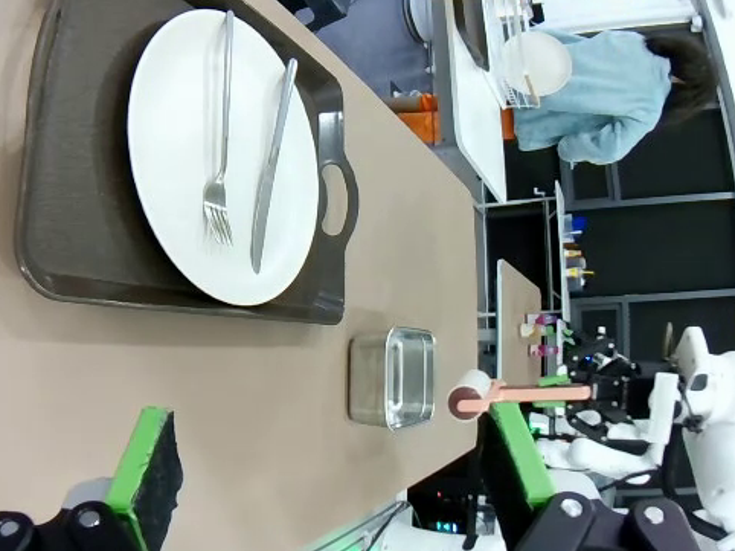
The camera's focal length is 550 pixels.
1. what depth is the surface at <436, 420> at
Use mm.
969 mm
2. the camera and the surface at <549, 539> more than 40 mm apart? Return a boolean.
True
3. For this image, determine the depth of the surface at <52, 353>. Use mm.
303 mm
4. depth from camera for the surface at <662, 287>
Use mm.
4216 mm
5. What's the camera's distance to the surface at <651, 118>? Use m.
1.762 m
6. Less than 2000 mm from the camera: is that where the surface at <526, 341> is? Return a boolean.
False
